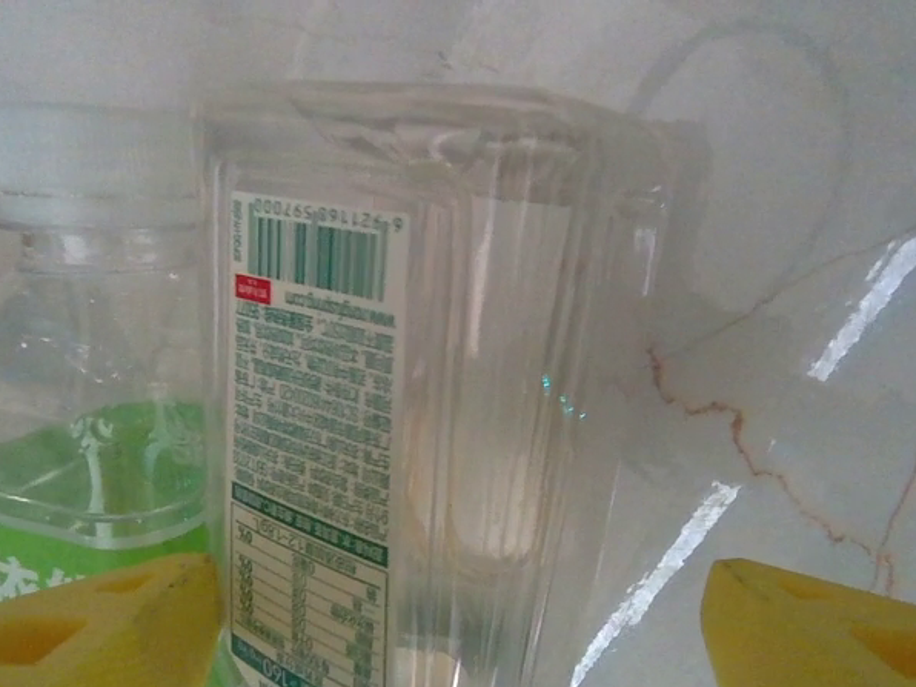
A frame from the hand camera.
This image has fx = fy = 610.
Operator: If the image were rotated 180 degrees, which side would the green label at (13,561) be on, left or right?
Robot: right
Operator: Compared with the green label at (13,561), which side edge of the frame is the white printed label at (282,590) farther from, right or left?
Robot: left
